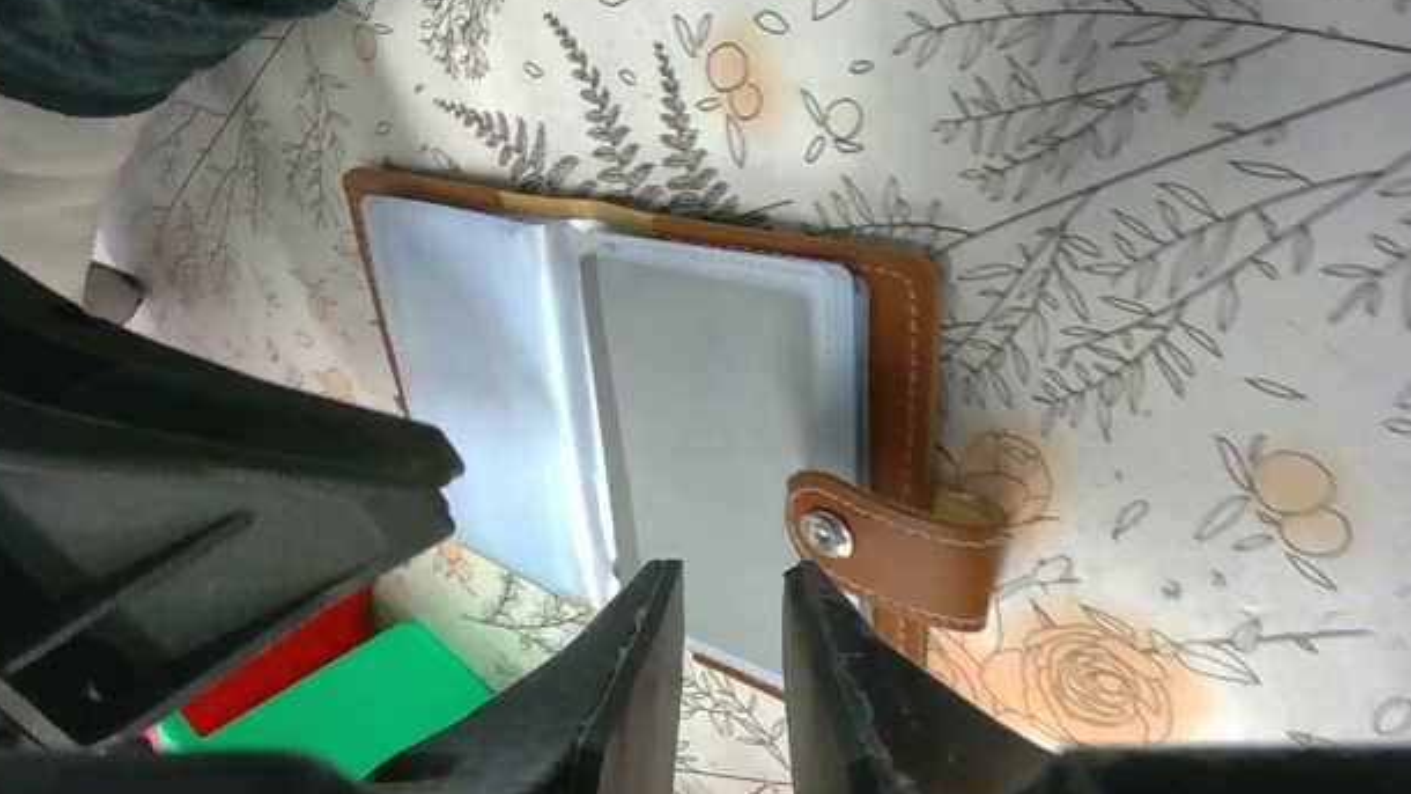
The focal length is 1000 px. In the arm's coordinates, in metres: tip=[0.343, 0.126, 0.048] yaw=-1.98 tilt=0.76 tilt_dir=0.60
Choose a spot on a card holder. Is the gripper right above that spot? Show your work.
Card holder: at (912, 561)
Going straight down, the gripper lands at: (850, 494)
Offset right in the picture: about 0.014 m
Offset up in the picture: about -0.007 m
Picture right, in the arm's axes = (cos(yaw), sin(yaw)) = (cos(-1.98), sin(-1.98)) = (-0.398, -0.917)
Picture up, in the arm's axes = (-sin(yaw), cos(yaw)) = (0.917, -0.398)
Move = offset right * picture right + offset up * picture up = 0.014 * (-0.398, -0.917) + (-0.007) * (0.917, -0.398) = (-0.012, -0.010) m
New position = tip + move = (0.343, 0.126) + (-0.012, -0.010) = (0.331, 0.116) m
Length of the move = sqrt((-0.012)^2 + (-0.010)^2) = 0.016 m
Lined up (within 0.02 m)? 0.016 < 0.02, so yes
